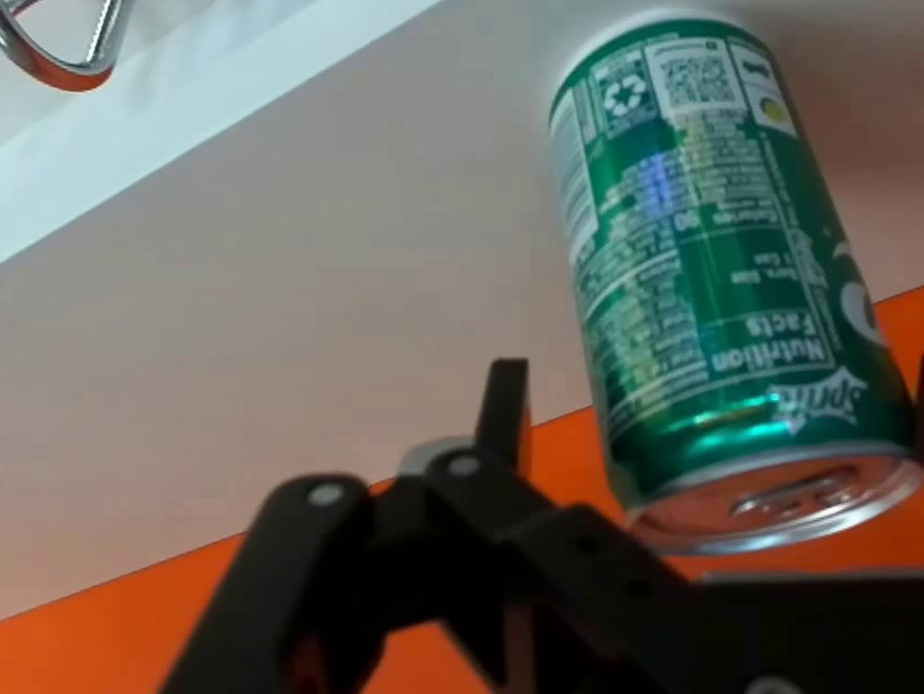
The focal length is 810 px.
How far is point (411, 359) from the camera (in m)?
0.286
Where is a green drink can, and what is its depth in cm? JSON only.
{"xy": [746, 379], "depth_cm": 13.7}
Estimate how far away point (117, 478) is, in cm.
33.3
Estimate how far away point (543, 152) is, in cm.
20.9
